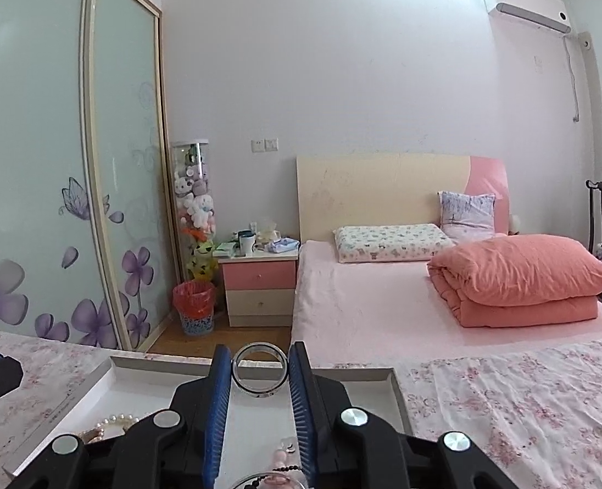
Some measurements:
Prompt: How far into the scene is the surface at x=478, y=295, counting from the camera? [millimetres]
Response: 984

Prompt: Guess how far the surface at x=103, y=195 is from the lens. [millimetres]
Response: 1431

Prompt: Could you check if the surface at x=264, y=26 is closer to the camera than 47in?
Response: no

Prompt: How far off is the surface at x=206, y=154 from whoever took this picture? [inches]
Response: 82.8

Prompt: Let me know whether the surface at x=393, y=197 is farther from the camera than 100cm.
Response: yes

